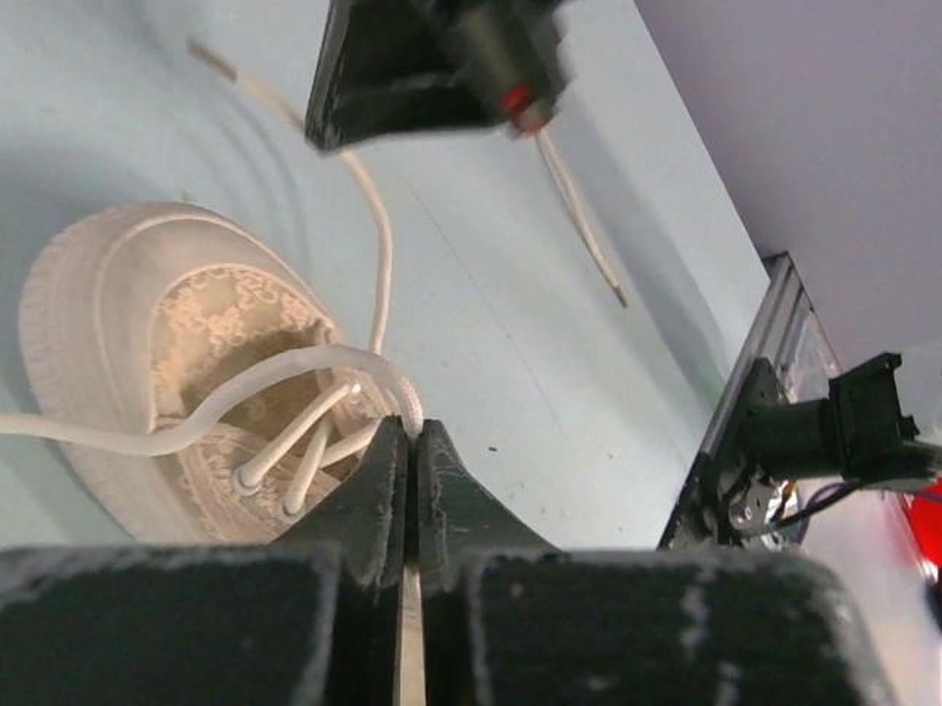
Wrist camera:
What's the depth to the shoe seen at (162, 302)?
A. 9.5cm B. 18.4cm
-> B. 18.4cm
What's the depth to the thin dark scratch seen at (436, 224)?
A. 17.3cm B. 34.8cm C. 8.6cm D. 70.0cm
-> B. 34.8cm
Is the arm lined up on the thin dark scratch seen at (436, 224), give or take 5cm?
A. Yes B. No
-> B. No
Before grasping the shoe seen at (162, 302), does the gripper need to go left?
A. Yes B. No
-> A. Yes
